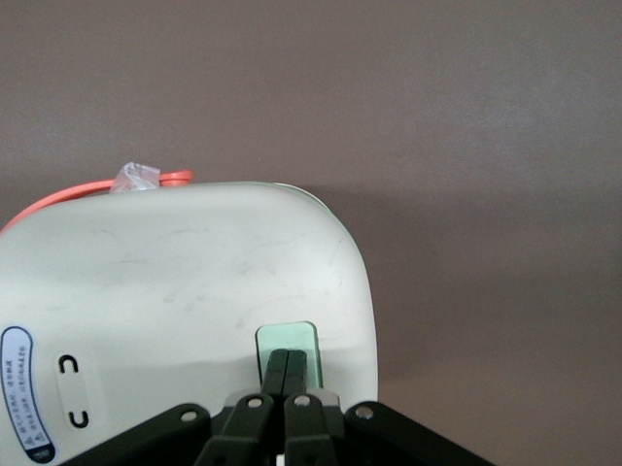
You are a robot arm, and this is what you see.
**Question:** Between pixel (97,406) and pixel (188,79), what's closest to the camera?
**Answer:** pixel (97,406)

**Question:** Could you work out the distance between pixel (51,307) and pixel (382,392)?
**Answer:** 11.5 in

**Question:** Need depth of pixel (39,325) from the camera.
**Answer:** 6.0 in

